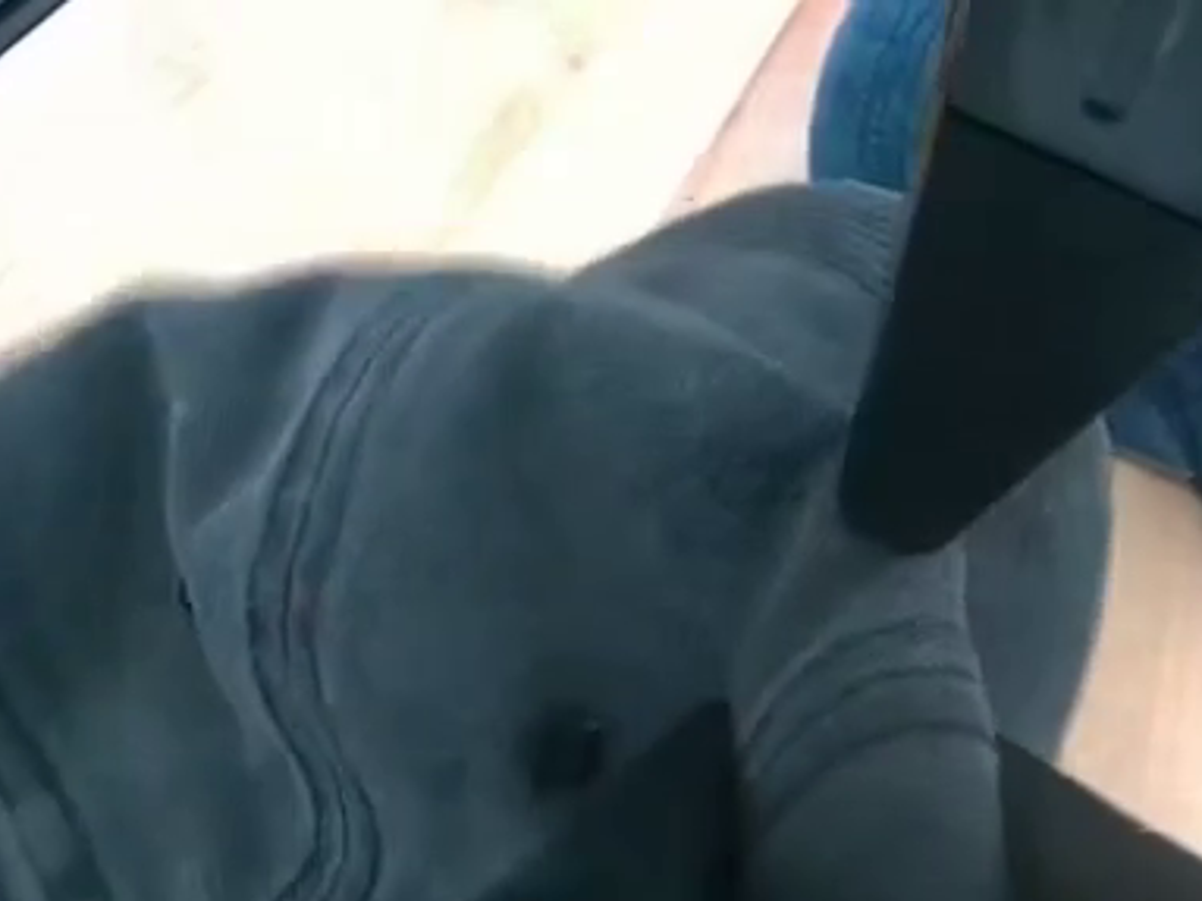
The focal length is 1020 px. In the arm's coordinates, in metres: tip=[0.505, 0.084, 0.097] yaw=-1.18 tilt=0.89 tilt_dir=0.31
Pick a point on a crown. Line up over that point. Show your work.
Crown: pixel (855, 673)
Spot straight below the gripper: (832, 744)
Offset right in the picture ≈ -0.001 m
Offset up in the picture ≈ 0.001 m
Picture right, in the arm's axes = (cos(yaw), sin(yaw)) = (cos(-1.18), sin(-1.18)) = (0.381, -0.925)
Picture up, in the arm's axes = (-sin(yaw), cos(yaw)) = (0.925, 0.381)
Move = offset right * picture right + offset up * picture up = -0.001 * (0.381, -0.925) + 0.001 * (0.925, 0.381) = (0.001, 0.001) m
Target = tip + move = (0.505, 0.084) + (0.001, 0.001) = (0.506, 0.085) m
Length of the move = sqrt(0.001^2 + 0.001^2) = 0.001 m
Lined up before the move (within 0.02 m)? 0.001 < 0.02, so yes
